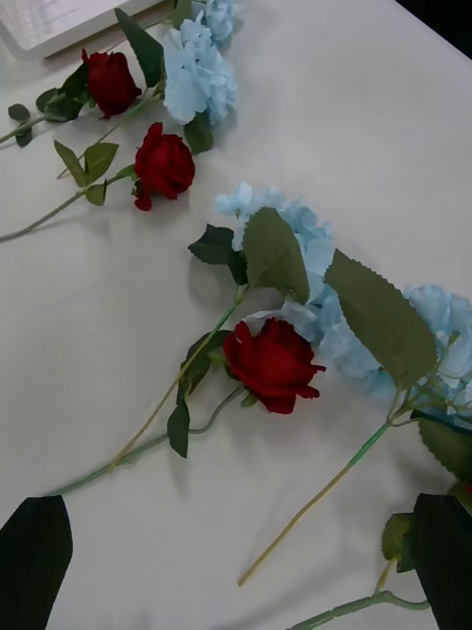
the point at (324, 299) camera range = 33.9 centimeters
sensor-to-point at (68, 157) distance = 45.1 centimeters
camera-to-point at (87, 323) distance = 43.8 centimeters
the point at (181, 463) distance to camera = 35.7 centimeters
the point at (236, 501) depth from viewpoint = 33.5 centimeters
